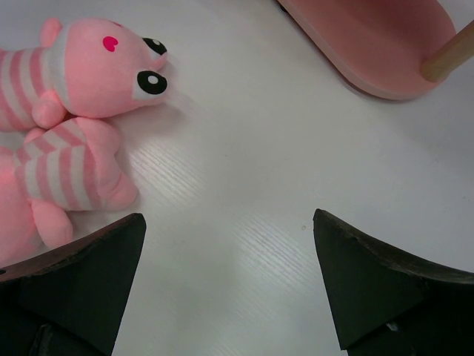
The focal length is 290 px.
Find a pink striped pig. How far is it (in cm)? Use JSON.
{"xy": [92, 70], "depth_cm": 26.2}
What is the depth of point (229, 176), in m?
0.336
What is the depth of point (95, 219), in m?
0.311
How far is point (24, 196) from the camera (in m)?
0.249
